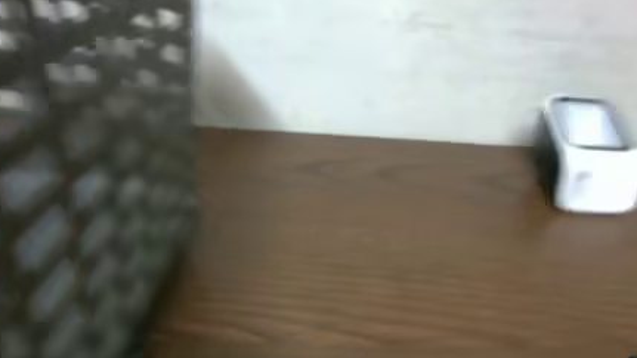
**Question:** Is the spot at pixel column 198, row 275 more remote from the camera than the spot at pixel column 497, row 33?
**Answer:** no

**Question:** the depth at the spot at pixel column 265, row 111 in centimeters? Digits only.
**Answer:** 62.5

**Question:** Depth ordering question: the spot at pixel column 234, row 28 in front of the spot at pixel column 600, row 122 relative to the camera?
**Answer:** no

**Question:** How far is the spot at pixel column 546, row 166 from me, looking through this camera in centimeters? Digits only.
**Answer:** 51.3

**Question:** From where this photo was taken, how far away is the spot at pixel column 386, row 255 in centimeters? Digits only.
**Answer:** 39.4

**Question:** How far are the spot at pixel column 546, row 166 and the spot at pixel column 234, row 28 from each other in centimeters? Digits only.
**Answer:** 38.8

